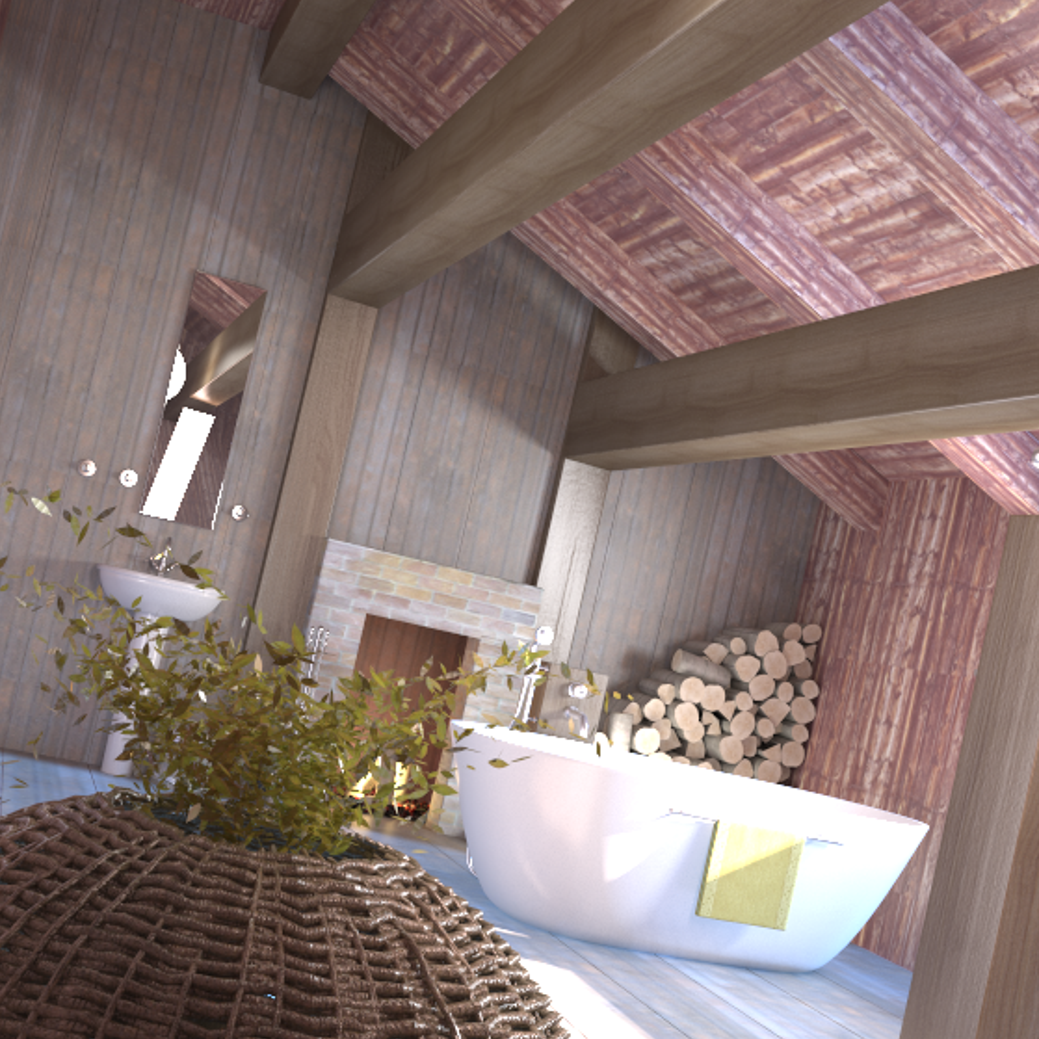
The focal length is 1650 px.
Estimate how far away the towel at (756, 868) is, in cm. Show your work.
Endpoints: (759, 827), (739, 923)
Real size ≈ 35.2 cm
Apparent size = √((759 - 739)² + (923 - 827)²) = 98 px
Distance from the camera = focal length · real size / apparent size = 1650 · 35.2 / 98 = 592.7 cm
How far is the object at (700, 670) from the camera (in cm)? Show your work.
Endpoints: (672, 656), (730, 680)
Real size ≈ 31.9 cm
Apparent size = √((730 - 672)² + (680 - 656)²) = 63 px
Distance from the camera = focal length · real size / apparent size = 1650 · 31.9 / 63 = 835.5 cm
